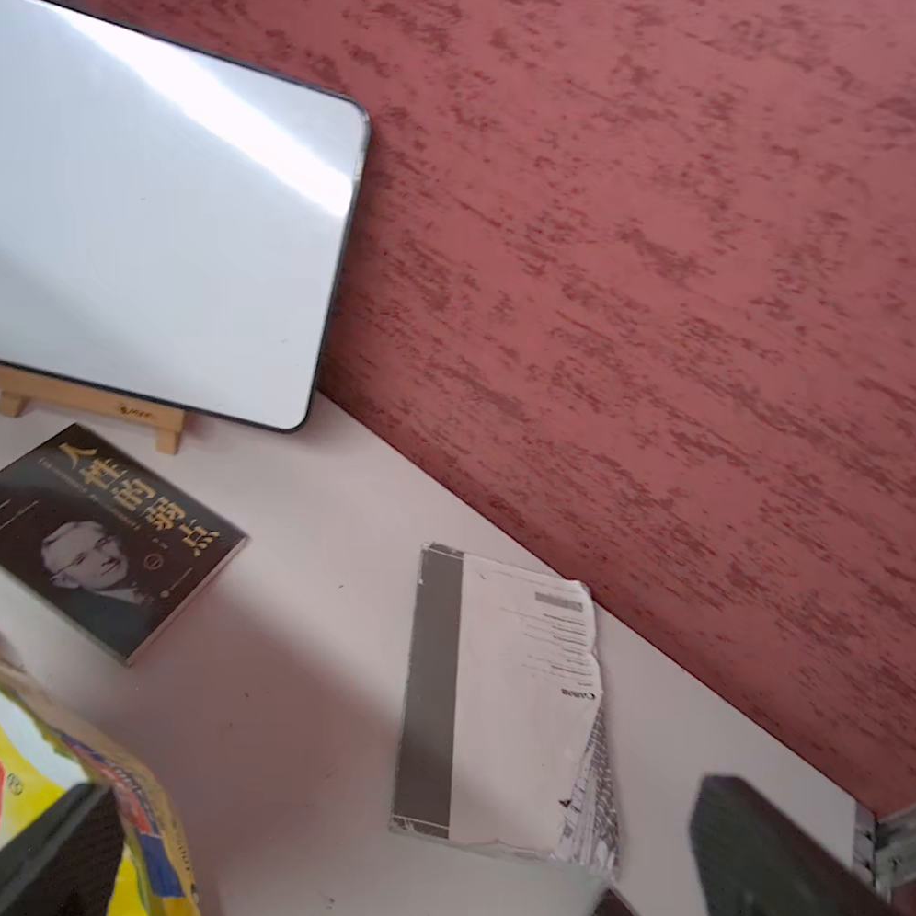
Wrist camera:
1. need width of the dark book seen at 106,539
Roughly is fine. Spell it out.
fifteen centimetres
